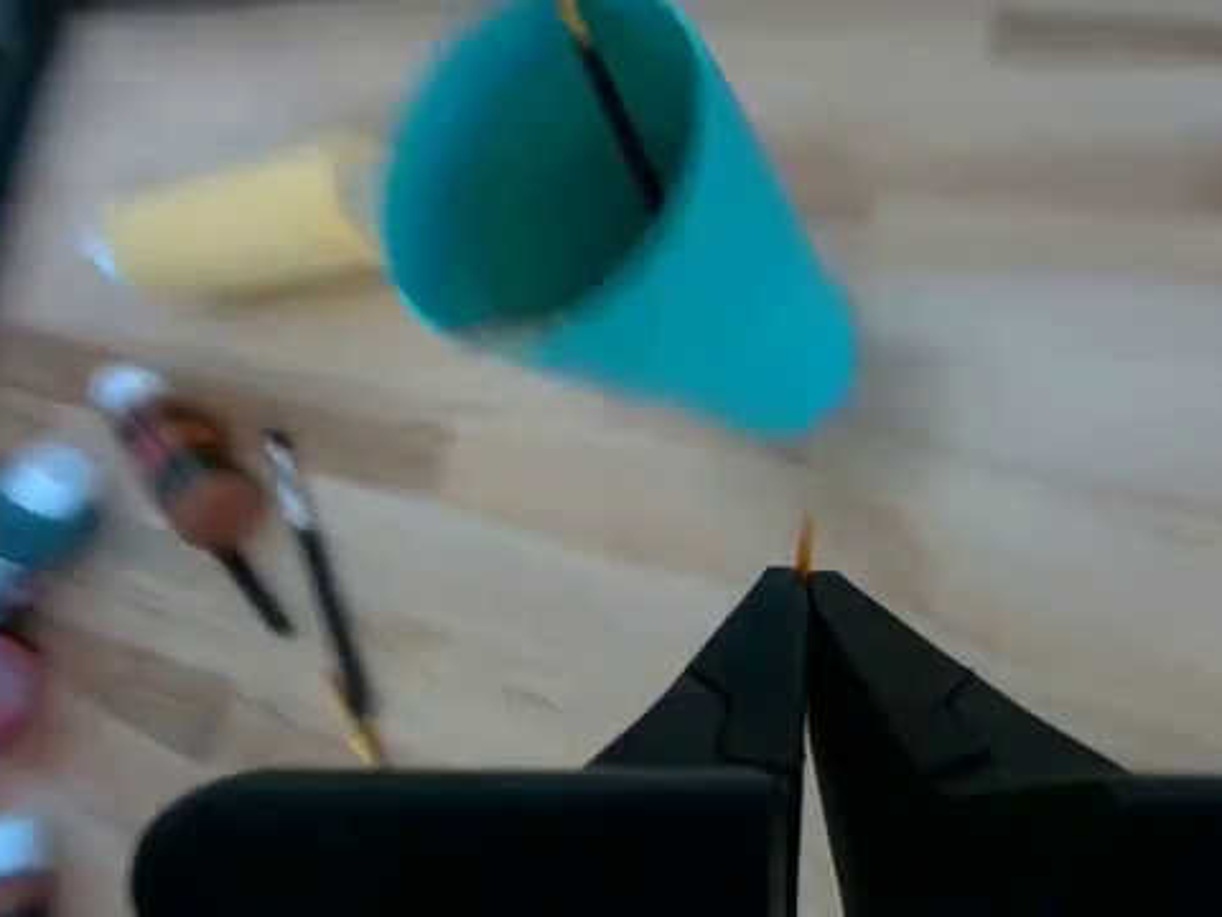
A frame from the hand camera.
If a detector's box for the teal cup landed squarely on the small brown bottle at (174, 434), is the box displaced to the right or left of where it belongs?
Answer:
left
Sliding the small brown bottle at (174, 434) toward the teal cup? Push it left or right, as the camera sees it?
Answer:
right
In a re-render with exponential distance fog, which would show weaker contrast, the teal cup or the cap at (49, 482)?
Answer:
the cap
